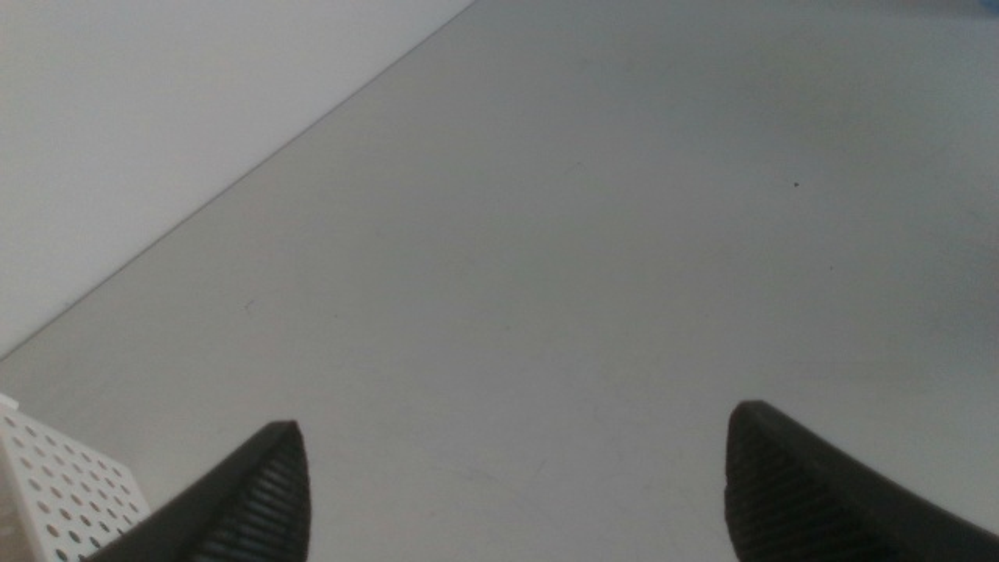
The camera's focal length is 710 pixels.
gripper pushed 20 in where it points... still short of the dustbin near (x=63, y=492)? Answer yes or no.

No

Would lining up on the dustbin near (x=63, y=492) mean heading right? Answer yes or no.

No

